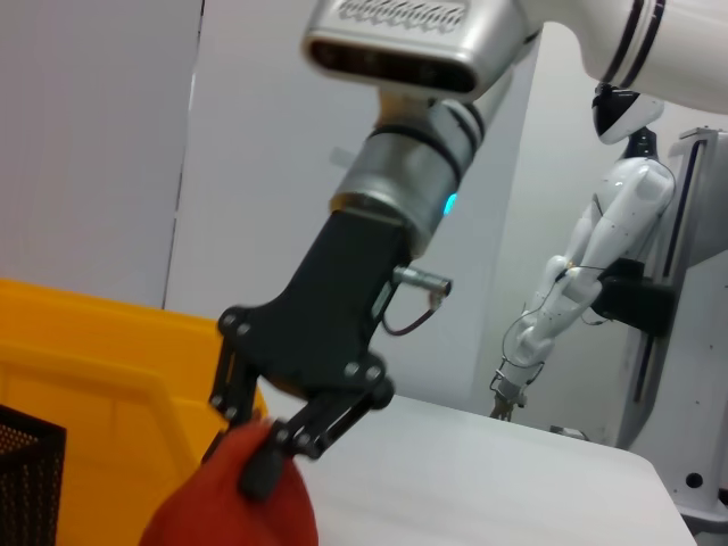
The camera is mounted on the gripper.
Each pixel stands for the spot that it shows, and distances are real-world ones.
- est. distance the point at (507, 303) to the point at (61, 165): 2105mm
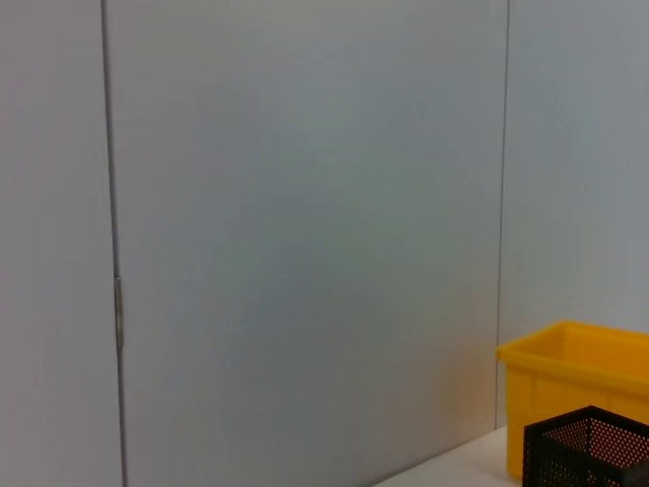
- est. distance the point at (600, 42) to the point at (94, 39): 597mm
